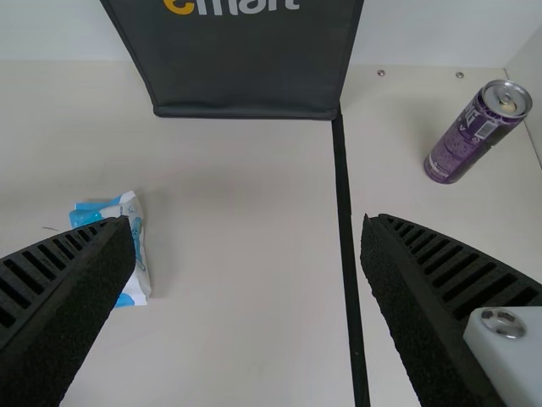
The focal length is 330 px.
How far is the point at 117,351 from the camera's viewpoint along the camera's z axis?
1.285ft

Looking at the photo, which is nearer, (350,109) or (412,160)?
(412,160)

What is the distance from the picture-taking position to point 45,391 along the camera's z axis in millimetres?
67

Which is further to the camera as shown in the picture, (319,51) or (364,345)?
(319,51)

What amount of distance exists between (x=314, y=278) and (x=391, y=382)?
14.7 cm

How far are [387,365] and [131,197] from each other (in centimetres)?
38.3

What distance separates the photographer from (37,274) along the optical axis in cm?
7.9

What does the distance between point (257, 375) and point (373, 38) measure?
0.54 meters

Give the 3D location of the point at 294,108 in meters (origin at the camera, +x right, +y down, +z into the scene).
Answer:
(0.036, -0.151, 0.531)

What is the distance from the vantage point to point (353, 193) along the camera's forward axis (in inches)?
19.13

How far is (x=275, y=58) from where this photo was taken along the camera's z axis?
17.41 inches

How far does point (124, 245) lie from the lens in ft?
0.35

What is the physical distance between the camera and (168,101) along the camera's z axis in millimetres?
518

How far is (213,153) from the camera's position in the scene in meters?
0.51

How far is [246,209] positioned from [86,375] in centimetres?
27.5

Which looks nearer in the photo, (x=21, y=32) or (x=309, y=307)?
(x=309, y=307)

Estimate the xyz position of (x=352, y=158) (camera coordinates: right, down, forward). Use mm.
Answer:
(125, -69, 512)

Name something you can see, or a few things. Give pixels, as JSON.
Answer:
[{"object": "partly hidden pack", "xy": [136, 280]}]
